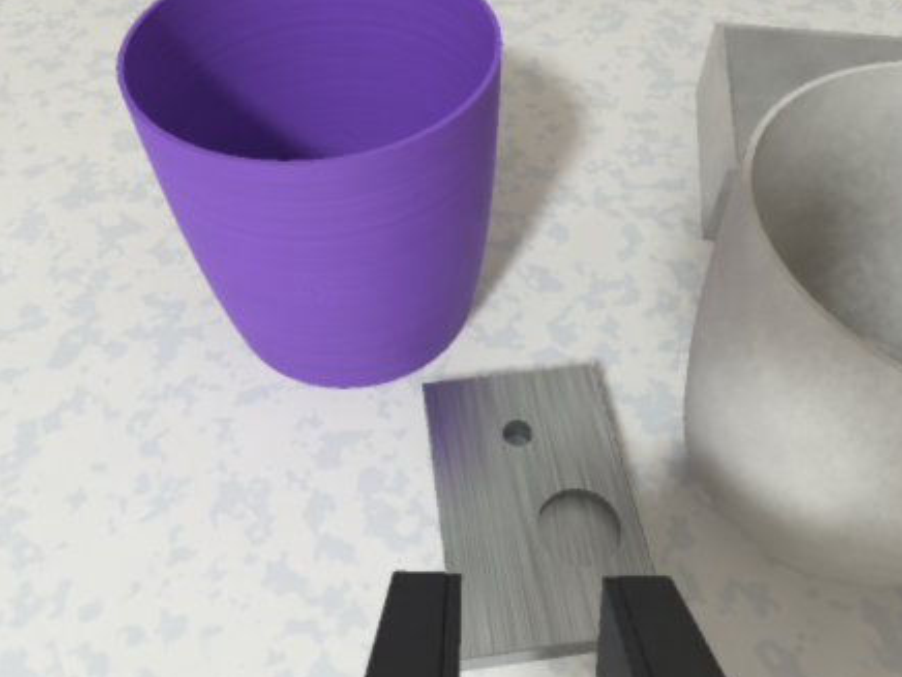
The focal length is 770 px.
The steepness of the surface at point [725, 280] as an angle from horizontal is 88 deg.
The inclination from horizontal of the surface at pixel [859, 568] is 80 deg.
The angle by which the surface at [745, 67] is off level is 90 deg.
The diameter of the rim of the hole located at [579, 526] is 1 inch.
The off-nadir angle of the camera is 38 deg.
